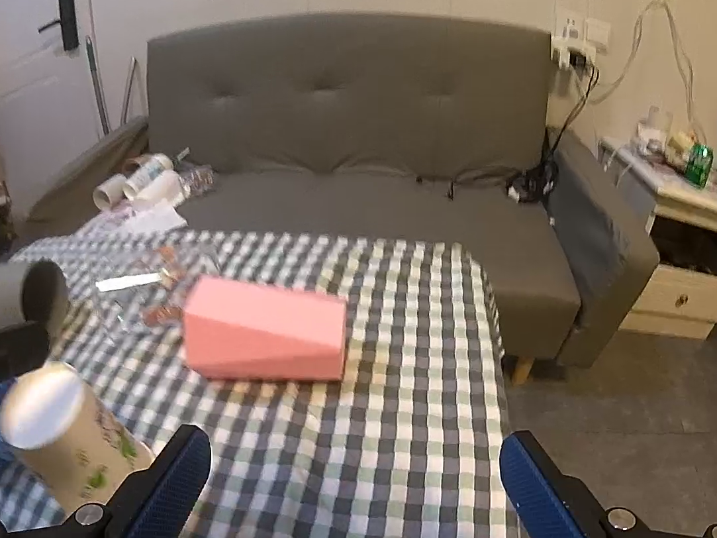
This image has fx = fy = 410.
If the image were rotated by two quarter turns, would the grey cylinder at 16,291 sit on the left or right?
right

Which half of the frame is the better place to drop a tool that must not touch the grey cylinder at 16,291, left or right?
right

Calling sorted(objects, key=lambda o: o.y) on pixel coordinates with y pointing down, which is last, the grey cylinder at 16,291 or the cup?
the cup

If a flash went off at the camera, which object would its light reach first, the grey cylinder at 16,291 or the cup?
the cup

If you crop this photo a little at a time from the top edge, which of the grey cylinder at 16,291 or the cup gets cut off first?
the grey cylinder

